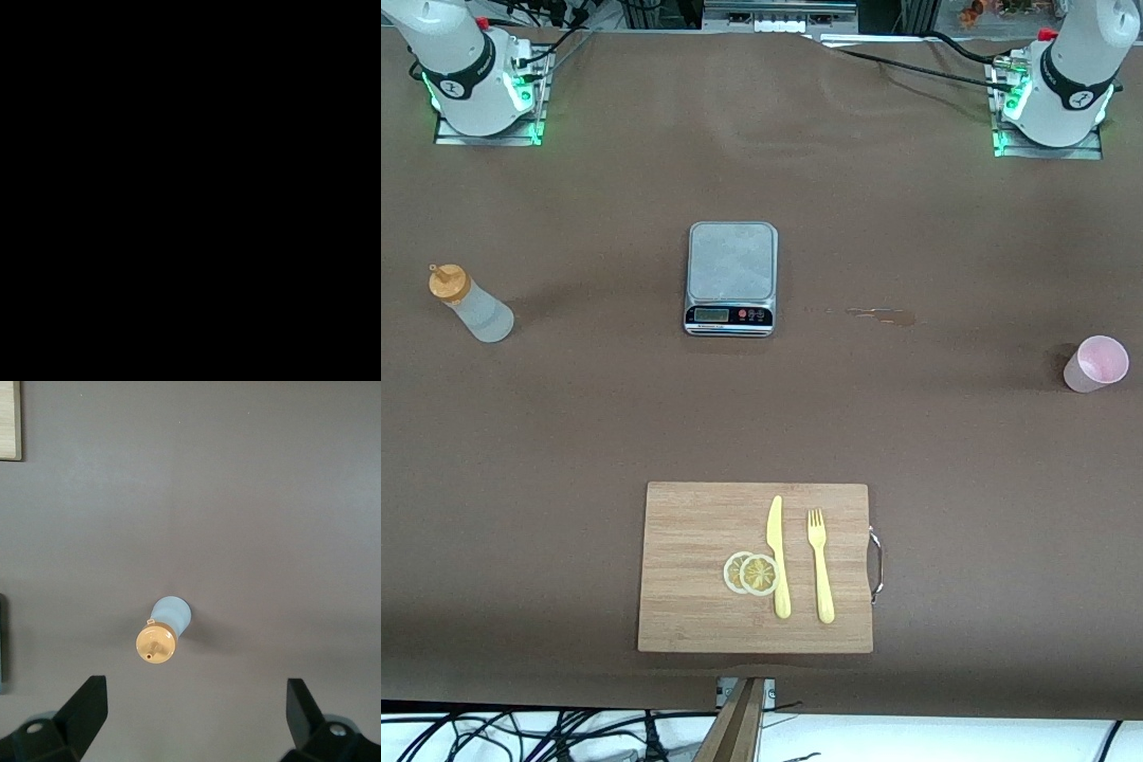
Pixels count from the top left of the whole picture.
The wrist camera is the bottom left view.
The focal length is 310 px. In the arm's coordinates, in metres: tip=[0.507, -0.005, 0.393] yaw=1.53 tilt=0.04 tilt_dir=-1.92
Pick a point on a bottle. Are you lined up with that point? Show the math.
Bottle: pixel (163, 631)
Where the gripper would land: (220, 583)
Offset right in the image ~ -0.071 m
Offset up in the image ~ -0.043 m
Image right, in the arm's axes = (cos(yaw), sin(yaw)) = (cos(1.53), sin(1.53)) = (0.041, 0.999)
Image up, in the arm's axes = (-sin(yaw), cos(yaw)) = (-0.999, 0.041)
Move = offset right * image right + offset up * image up = -0.071 * (0.041, 0.999) + (-0.043) * (-0.999, 0.041) = (0.040, -0.073) m
Target = tip + move = (0.507, -0.005) + (0.040, -0.073) = (0.547, -0.078) m
Distance to move = sqrt(0.040**2 + (-0.073)**2) = 0.083 m
Lined up (within 0.02 m)? 0.083 >= 0.02, so no
